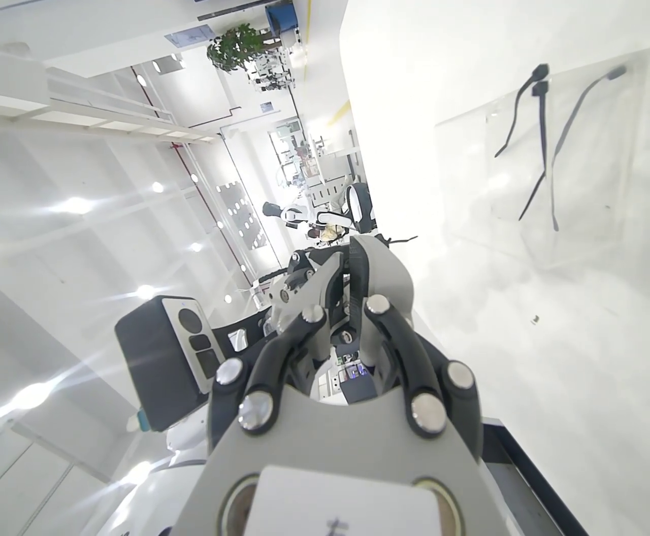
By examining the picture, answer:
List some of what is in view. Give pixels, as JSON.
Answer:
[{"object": "clear sheet", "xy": [473, 152]}]

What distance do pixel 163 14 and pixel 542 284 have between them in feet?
18.752

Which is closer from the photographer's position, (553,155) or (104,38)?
(553,155)

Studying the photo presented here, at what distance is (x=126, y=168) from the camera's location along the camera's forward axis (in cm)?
463.7

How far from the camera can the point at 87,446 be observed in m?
3.255

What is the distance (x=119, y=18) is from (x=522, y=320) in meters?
5.956

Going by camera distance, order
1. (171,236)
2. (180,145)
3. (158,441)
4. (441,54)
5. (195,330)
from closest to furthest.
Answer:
(195,330) < (441,54) < (158,441) < (171,236) < (180,145)

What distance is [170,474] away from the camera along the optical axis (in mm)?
374

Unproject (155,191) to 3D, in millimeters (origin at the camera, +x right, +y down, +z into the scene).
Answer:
(-4242, -1344, 5082)

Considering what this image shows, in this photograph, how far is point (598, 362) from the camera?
15.2 cm

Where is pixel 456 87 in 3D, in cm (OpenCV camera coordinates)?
(9.9, -14.5, 20.0)

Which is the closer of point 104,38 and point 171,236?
point 104,38

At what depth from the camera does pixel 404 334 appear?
0.078 meters

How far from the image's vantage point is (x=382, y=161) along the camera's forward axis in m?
0.437

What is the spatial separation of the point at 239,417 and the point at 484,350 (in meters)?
0.316

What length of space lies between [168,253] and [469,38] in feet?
20.148

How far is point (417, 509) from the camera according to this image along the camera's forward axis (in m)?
0.043

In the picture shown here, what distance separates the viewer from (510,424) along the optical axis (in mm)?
278
